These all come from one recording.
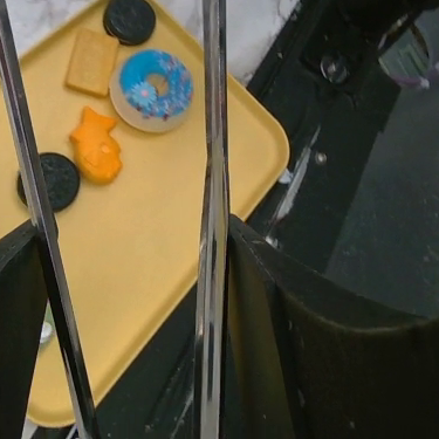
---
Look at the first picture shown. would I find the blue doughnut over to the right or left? left
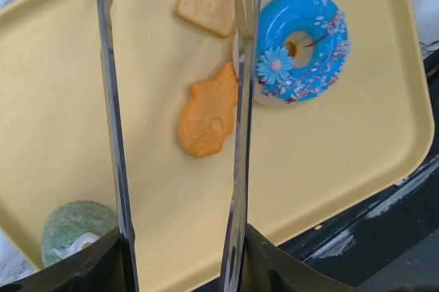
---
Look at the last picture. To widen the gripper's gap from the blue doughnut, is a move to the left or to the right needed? left
